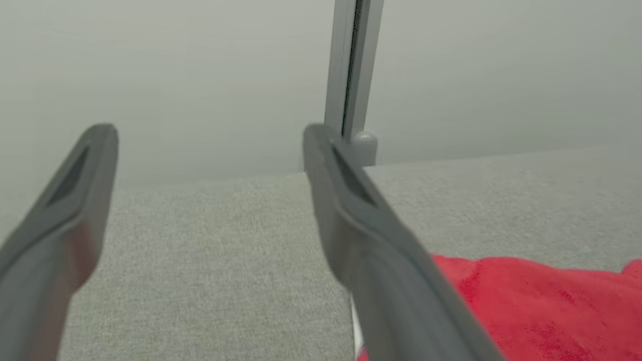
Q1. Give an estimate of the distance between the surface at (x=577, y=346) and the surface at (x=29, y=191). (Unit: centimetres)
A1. 66.2cm

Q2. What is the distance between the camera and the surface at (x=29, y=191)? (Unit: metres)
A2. 0.651m

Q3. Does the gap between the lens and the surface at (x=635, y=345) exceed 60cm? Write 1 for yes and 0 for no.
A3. 0

